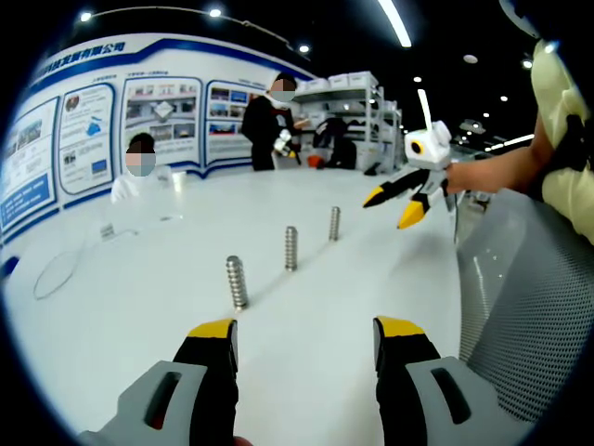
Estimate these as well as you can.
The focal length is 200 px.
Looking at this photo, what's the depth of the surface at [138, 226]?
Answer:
The surface at [138, 226] appears at a camera distance of 36.7 centimeters.
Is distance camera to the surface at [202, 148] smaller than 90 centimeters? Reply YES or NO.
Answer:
NO
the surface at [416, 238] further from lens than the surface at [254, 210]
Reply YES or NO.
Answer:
NO
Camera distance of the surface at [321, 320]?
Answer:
The surface at [321, 320] appears at a camera distance of 17.6 centimeters.
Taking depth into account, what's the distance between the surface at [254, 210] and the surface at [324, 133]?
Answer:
distance from the surface at [254, 210] to the surface at [324, 133] is roughly 211.1 centimeters
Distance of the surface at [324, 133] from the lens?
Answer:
The surface at [324, 133] lies at roughly 222.2 centimeters from the camera.
